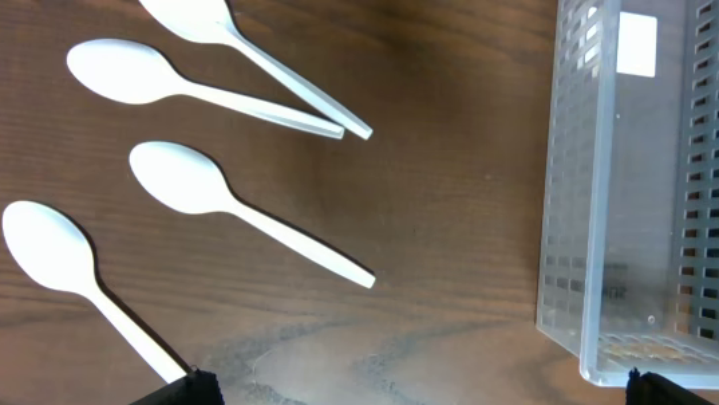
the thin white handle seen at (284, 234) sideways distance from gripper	3.4 inches to the left
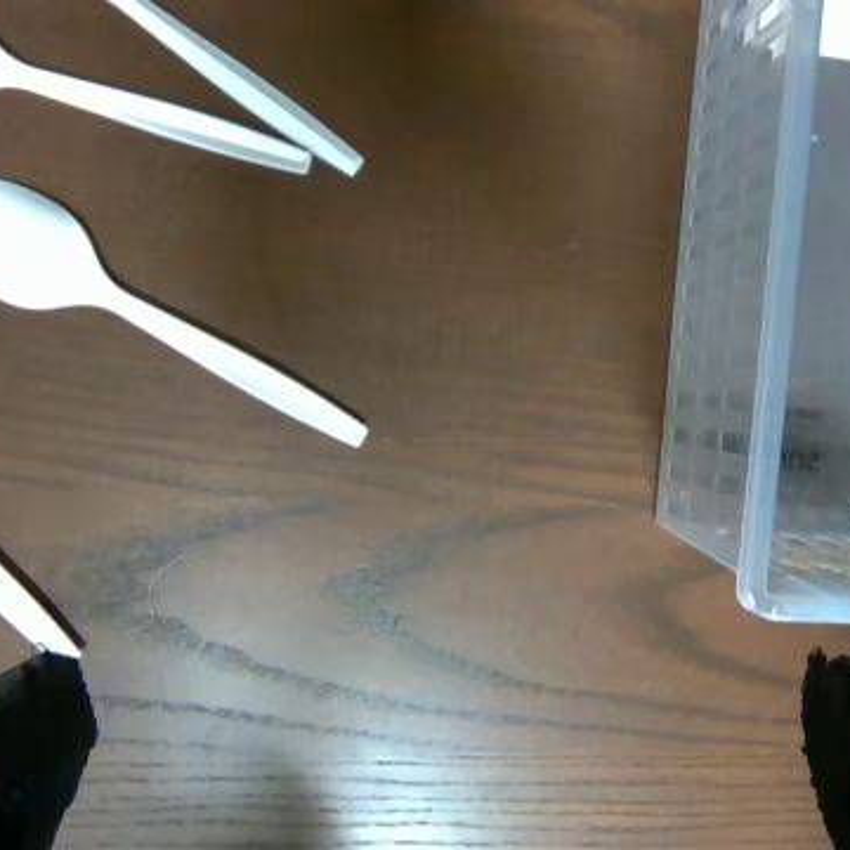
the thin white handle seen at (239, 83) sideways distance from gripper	2.7 inches to the left
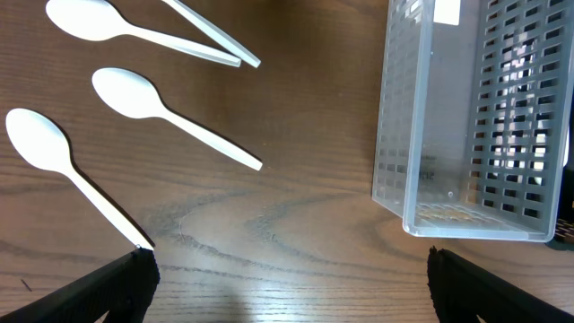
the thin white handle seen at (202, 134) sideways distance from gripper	3.2 inches to the left
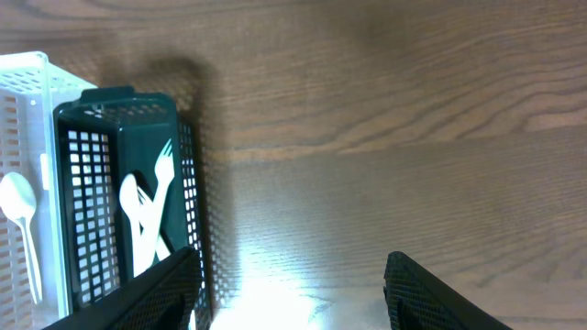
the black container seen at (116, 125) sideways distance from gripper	8.4 inches to the left
